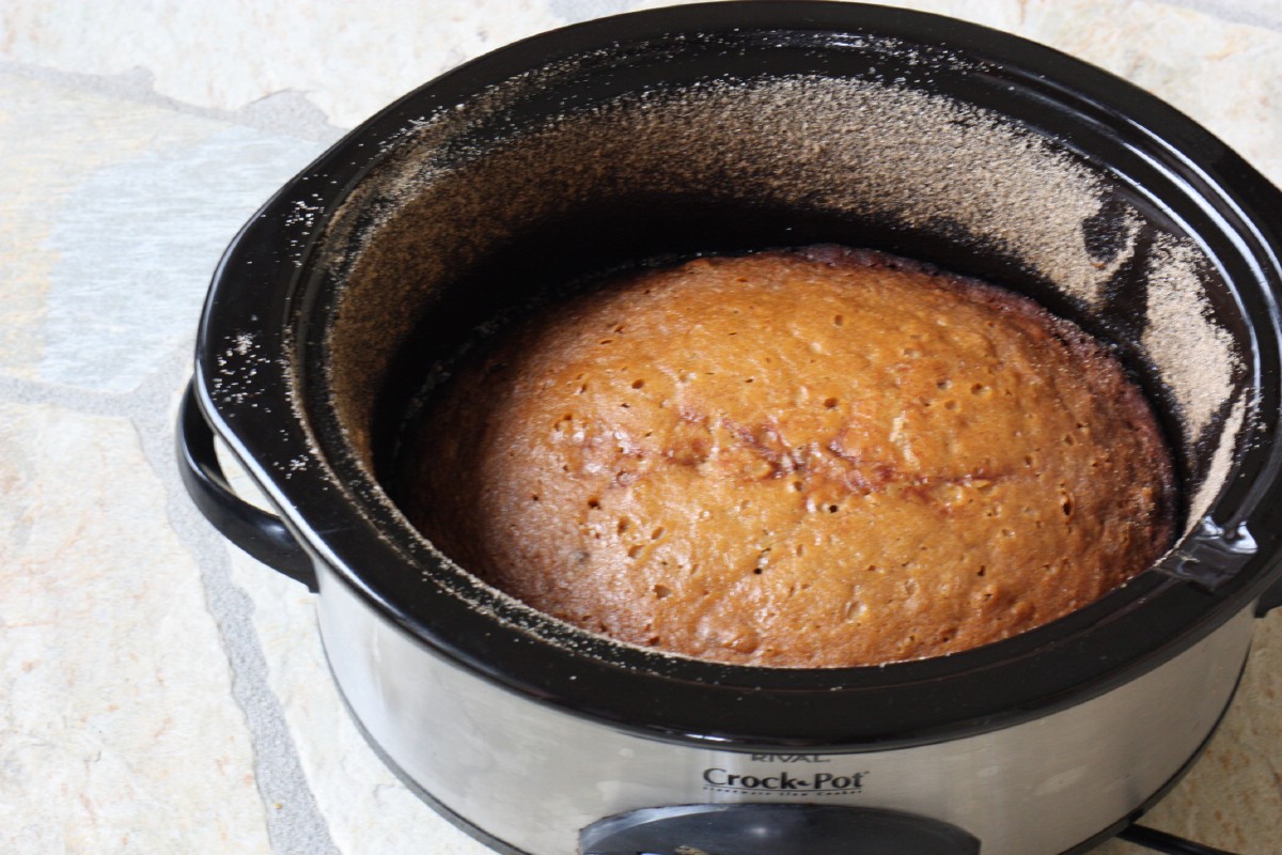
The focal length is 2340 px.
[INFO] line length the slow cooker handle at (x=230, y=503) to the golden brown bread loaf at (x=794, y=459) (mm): 173
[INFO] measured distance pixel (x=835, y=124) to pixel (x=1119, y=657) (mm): 250
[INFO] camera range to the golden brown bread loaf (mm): 716
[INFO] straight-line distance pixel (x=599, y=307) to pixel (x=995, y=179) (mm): 137
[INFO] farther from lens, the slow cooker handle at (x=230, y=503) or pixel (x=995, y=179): pixel (x=995, y=179)
